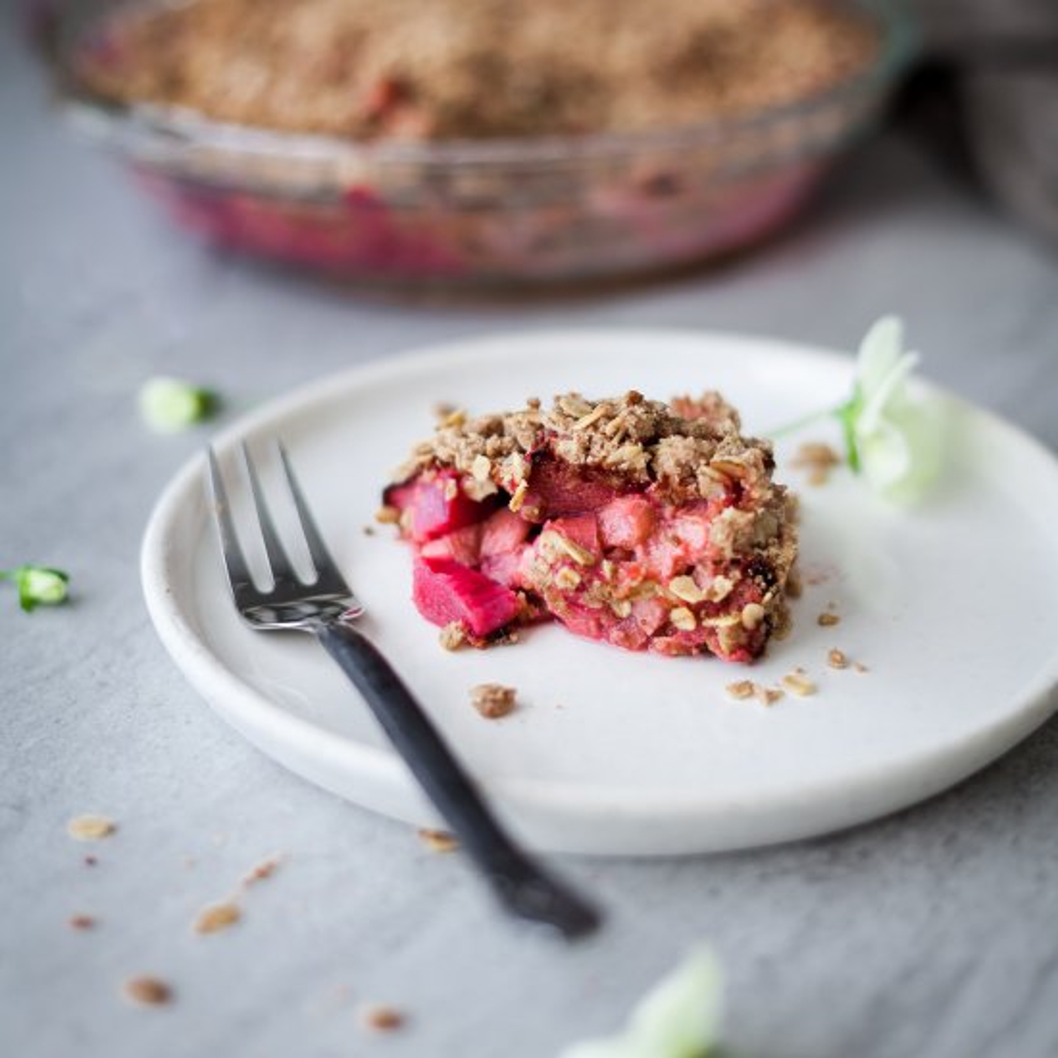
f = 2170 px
Find the real distance, not the image one, between the chopped rhubarb piece at [460, 597] and the metal fork at [385, 699]. [metres] Answer in a sentence. Answer: The chopped rhubarb piece at [460, 597] and the metal fork at [385, 699] sit about 0.040 metres from each other.
How far is the chopped rhubarb piece at [460, 597] from me, looking through this camera? [metres] Answer in a sentence. Answer: Seen from the camera, the chopped rhubarb piece at [460, 597] lies at a depth of 0.454 metres.
For this image, determine the depth of the black fork handle at [454, 791]. [metres] Answer in a sentence. Answer: Relative to the camera, the black fork handle at [454, 791] sits at a depth of 0.395 metres.
